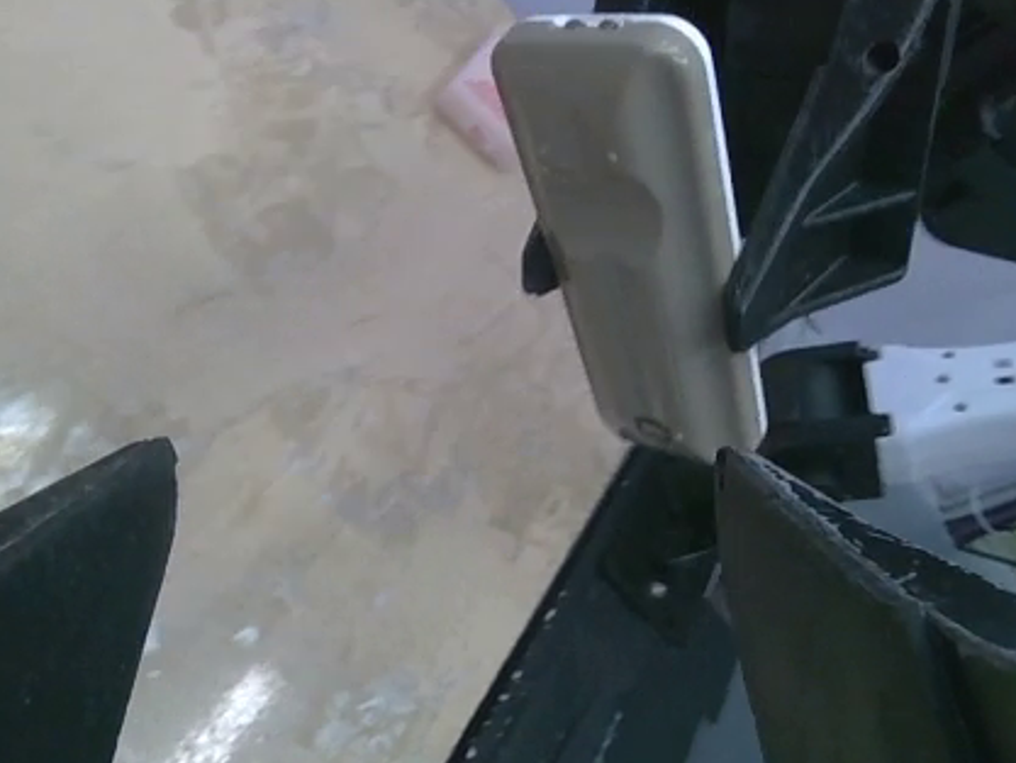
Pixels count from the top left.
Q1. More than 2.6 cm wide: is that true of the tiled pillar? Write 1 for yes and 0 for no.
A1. I can't tell, because I don't see any tiled pillar.

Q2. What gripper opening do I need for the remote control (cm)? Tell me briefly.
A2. 4.6 cm, roughly.

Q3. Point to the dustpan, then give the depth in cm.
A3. The camera can't see the dustpan from here.

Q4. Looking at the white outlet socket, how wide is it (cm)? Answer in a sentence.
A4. The camera can't see the white outlet socket from here.

